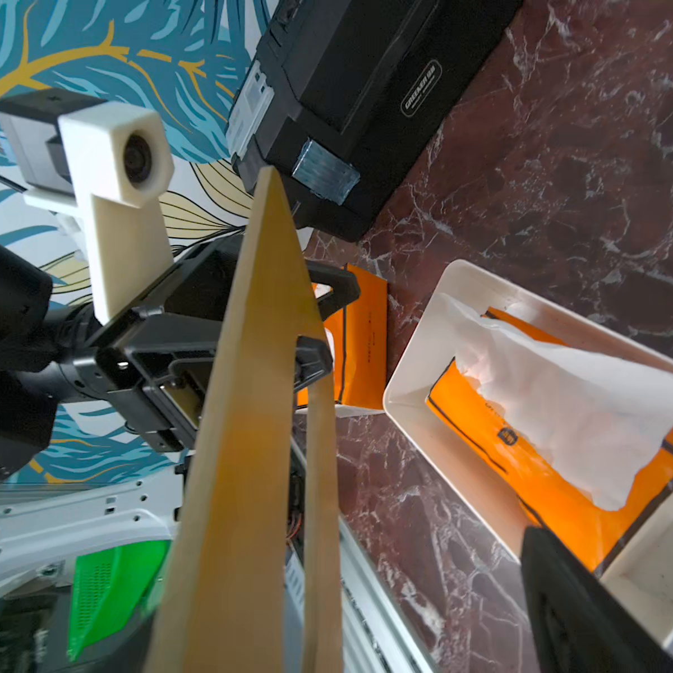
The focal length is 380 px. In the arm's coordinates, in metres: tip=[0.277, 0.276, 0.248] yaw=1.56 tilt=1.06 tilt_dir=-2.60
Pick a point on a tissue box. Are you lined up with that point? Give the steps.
Tissue box: pixel (577, 511)
Going straight down, the gripper lands at: (593, 519)
Offset right in the image ≈ -0.007 m
Offset up in the image ≈ 0.003 m
Image right, in the arm's axes = (cos(yaw), sin(yaw)) = (cos(1.56), sin(1.56)) = (0.011, 1.000)
Image up, in the arm's axes = (-sin(yaw), cos(yaw)) = (-1.000, 0.011)
Move = offset right * image right + offset up * image up = -0.007 * (0.011, 1.000) + 0.003 * (-1.000, 0.011) = (-0.003, -0.007) m
Target = tip + move = (0.277, 0.276) + (-0.003, -0.007) = (0.274, 0.269) m
Length of the move = sqrt((-0.003)^2 + (-0.007)^2) = 0.008 m
Lined up (within 0.02 m)? 0.008 < 0.02, so yes
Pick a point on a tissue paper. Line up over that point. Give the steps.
Tissue paper: pixel (575, 402)
Going straight down, the gripper lands at: (593, 519)
Offset right in the image ≈ 0.001 m
Offset up in the image ≈ 0.057 m
Image right, in the arm's axes = (cos(yaw), sin(yaw)) = (cos(1.56), sin(1.56)) = (0.011, 1.000)
Image up, in the arm's axes = (-sin(yaw), cos(yaw)) = (-1.000, 0.011)
Move = offset right * image right + offset up * image up = 0.001 * (0.011, 1.000) + 0.057 * (-1.000, 0.011) = (-0.057, 0.002) m
Target = tip + move = (0.277, 0.276) + (-0.057, 0.002) = (0.220, 0.278) m
Length of the move = sqrt((-0.057)^2 + 0.002^2) = 0.057 m
Lined up before moving (within 0.02 m)? 0.057 >= 0.02, so no
